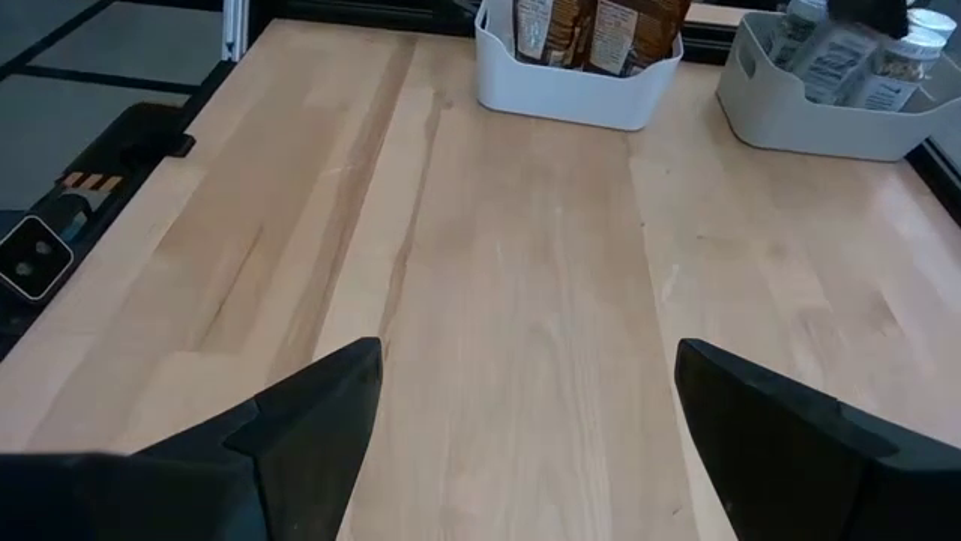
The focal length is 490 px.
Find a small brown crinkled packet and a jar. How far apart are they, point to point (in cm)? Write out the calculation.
Small brown crinkled packet: pixel (635, 23), depth ≈ 43.5 cm
Jar: pixel (906, 57), depth ≈ 43.4 cm
Offset in the image plane ≈ 24.6 cm
Depth offset = 43.5 - 43.4 = 0.1 cm
Total distance = √(offset in the image plane² + depth offset²) = √(24.6² + 0.1²) = 24.6 cm
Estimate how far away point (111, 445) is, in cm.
26.9
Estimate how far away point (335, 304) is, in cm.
34.0
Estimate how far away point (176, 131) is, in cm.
44.2
